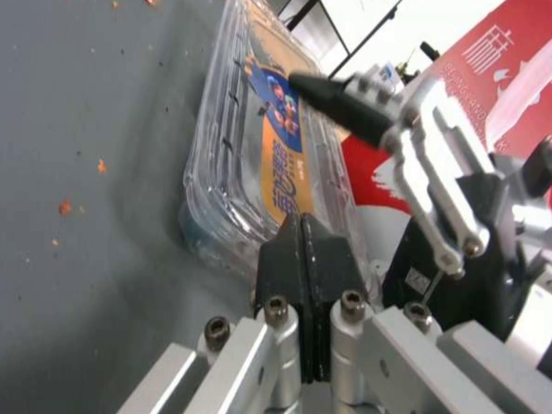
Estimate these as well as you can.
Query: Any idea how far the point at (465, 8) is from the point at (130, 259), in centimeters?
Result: 332.6
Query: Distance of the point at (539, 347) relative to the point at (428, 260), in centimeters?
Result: 5.0
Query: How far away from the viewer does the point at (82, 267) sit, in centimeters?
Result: 9.7
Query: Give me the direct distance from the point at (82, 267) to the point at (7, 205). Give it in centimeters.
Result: 2.4
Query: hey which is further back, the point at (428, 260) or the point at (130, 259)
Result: point at (428, 260)
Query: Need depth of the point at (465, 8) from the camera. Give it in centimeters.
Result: 263.1
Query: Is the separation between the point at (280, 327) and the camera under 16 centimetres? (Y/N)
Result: Y
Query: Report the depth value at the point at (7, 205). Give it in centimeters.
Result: 8.7
